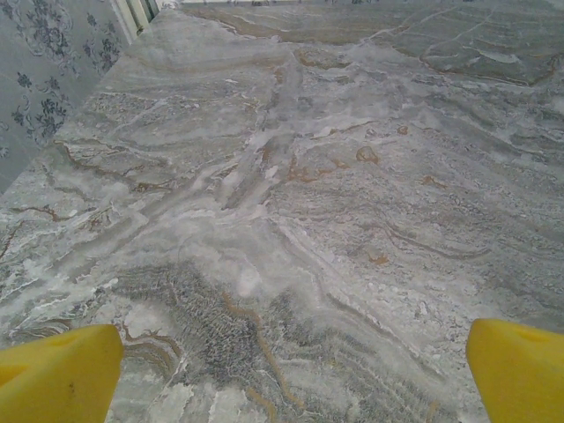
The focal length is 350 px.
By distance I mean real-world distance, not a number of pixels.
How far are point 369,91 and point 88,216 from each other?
212mm

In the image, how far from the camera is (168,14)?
38.0 cm

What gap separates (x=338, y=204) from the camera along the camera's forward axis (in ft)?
0.646

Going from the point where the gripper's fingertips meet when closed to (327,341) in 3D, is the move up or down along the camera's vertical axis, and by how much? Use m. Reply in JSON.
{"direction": "down", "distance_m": 0.022}

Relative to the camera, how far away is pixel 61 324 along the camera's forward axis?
0.168 meters

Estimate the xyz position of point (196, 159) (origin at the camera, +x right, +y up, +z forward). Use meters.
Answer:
(-0.060, 0.035, 0.231)

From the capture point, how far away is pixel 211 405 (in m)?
0.140

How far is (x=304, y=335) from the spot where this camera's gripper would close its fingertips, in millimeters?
65

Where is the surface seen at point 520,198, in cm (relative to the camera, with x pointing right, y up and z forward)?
(12.8, 0.7, 18.8)

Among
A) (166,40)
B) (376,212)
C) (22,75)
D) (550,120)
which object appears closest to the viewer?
(376,212)

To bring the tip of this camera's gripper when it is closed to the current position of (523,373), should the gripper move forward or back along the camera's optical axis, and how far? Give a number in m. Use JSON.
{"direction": "back", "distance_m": 0.021}

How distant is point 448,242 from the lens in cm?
17.6

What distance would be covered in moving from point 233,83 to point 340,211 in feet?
0.511

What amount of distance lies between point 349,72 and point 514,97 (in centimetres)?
12.0

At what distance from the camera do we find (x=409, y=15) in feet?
1.077

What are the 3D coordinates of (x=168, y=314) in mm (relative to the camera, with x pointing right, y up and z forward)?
(-57, -49, 166)

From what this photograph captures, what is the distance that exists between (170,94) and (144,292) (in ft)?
0.573

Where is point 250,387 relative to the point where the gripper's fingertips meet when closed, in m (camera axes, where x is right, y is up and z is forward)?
(-0.016, -0.038, 0.050)

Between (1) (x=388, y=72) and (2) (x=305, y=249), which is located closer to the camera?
(2) (x=305, y=249)

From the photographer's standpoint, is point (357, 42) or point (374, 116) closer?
point (374, 116)

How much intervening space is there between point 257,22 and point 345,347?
0.324 m

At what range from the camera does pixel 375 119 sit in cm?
23.9

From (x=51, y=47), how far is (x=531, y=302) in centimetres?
42.3

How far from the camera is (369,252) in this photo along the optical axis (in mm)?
176

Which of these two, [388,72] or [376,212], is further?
[388,72]

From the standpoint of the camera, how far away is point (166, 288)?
0.573 feet

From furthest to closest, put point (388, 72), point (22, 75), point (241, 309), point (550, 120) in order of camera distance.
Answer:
point (22, 75)
point (388, 72)
point (550, 120)
point (241, 309)
